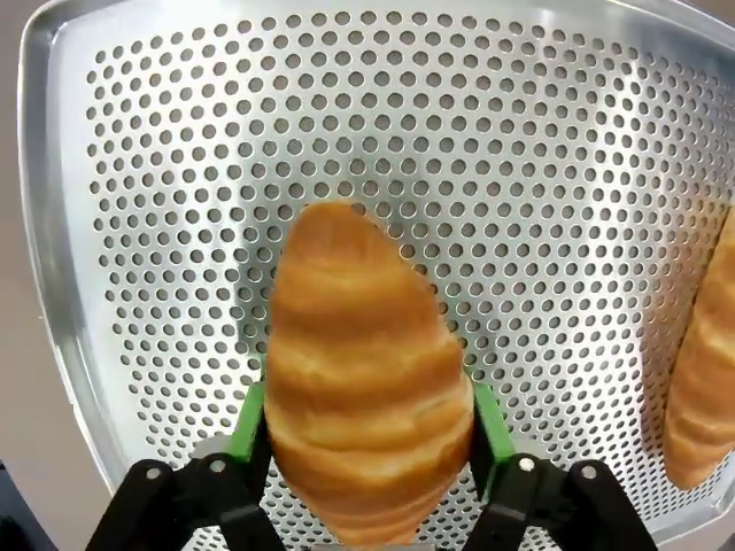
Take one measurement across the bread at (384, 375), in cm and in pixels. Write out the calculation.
True span ≈ 6.0 cm
Edge pixels: (267, 371), (469, 379)
Apparent span = √((469 − 267)² + (379 − 371)²) = 202 px
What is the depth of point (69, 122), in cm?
11.9
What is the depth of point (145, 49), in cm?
11.3
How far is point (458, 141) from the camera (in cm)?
12.7
